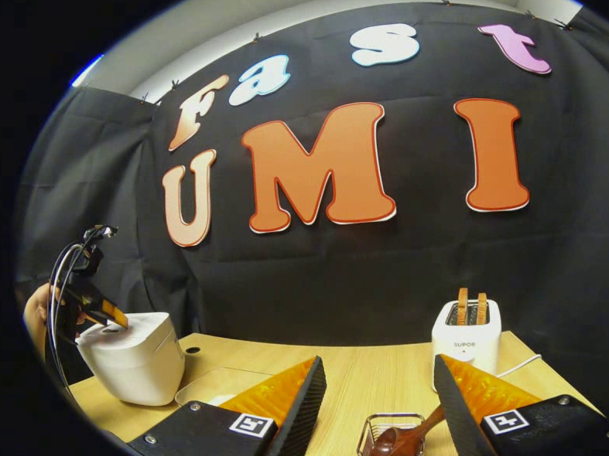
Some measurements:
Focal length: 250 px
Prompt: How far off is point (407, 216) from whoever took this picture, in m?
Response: 0.492

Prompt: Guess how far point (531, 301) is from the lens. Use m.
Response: 0.398

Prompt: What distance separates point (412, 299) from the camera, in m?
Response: 0.514

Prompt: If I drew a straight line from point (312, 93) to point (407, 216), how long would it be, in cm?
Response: 43.6

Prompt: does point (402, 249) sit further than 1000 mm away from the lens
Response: nope

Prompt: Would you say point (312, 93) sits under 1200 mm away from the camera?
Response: yep

